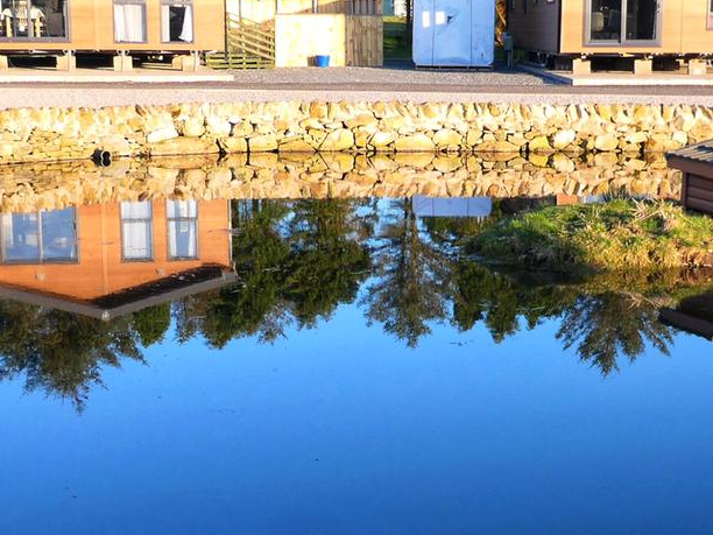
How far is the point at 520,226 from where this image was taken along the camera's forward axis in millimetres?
12514

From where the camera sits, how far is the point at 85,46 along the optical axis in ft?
75.4

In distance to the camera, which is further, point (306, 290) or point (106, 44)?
point (106, 44)

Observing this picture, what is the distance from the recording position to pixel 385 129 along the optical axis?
63.6ft

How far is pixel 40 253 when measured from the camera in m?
11.9

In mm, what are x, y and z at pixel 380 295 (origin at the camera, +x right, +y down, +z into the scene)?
(237, 257, 10619)

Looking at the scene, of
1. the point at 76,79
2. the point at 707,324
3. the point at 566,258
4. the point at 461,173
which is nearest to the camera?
the point at 707,324

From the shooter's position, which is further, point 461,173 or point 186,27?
point 186,27

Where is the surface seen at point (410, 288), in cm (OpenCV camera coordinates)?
(54, 20, 1085)

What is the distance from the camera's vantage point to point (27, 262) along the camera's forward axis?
11.5 m

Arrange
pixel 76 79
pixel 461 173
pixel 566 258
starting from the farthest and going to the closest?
pixel 76 79 → pixel 461 173 → pixel 566 258

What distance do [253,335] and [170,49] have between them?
15126 millimetres

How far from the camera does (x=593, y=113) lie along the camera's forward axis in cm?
1929

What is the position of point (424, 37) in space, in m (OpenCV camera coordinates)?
(1.82, -6.12, 28.90)

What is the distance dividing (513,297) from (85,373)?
158 inches

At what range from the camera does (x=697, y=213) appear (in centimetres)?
1239

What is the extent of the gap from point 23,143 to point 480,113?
770cm

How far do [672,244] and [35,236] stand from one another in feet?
23.0

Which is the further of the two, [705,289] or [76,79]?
[76,79]

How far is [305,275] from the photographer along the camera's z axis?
1128 cm

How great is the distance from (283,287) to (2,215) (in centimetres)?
468

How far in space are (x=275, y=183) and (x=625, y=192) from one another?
198 inches

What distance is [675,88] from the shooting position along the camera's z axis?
74.1 feet
